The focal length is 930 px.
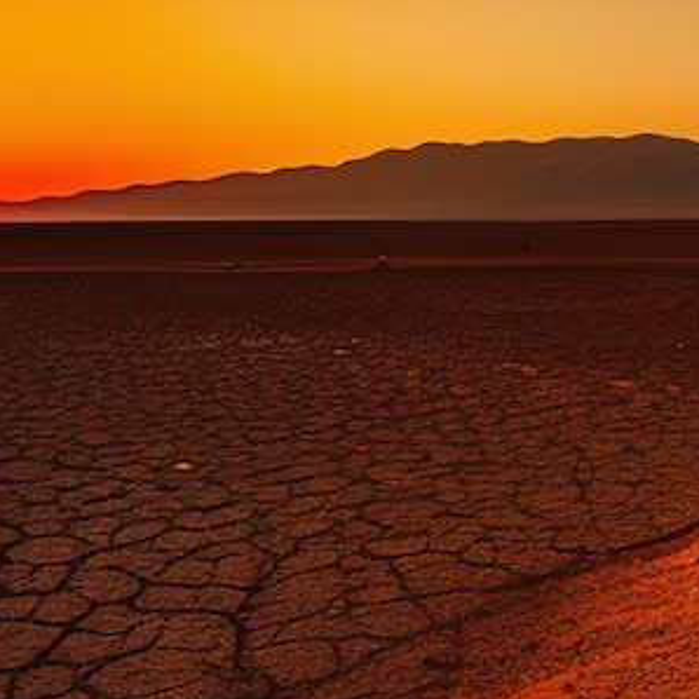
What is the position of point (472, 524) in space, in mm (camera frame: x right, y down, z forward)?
(505, 717, 3724)

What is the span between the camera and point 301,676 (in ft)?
8.43

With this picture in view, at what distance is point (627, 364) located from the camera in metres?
7.12

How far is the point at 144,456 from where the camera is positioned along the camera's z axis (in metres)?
4.92

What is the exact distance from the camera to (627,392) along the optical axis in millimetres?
6040

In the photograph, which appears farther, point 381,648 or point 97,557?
point 97,557

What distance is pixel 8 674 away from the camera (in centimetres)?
267

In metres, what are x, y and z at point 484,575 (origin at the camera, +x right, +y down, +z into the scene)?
(0.48, 0.81, 3.21)

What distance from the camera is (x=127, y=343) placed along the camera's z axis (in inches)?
352

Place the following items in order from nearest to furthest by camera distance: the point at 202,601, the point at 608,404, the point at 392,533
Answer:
the point at 202,601, the point at 392,533, the point at 608,404

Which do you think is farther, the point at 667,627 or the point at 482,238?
the point at 482,238

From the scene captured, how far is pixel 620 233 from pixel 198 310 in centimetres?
2460

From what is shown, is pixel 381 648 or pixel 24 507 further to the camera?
pixel 24 507

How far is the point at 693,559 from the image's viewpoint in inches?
121

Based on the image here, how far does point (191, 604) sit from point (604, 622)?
136 cm

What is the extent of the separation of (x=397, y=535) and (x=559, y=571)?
2.34ft

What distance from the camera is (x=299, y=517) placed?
12.8ft

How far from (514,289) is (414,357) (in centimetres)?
628

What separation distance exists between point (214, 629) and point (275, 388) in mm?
3792

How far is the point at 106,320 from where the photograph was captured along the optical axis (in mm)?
10862

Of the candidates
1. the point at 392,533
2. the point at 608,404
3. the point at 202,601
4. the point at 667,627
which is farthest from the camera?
the point at 608,404

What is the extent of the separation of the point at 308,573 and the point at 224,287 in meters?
11.6

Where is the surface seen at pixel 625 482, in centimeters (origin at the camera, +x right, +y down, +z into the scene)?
(127, 61, 413)
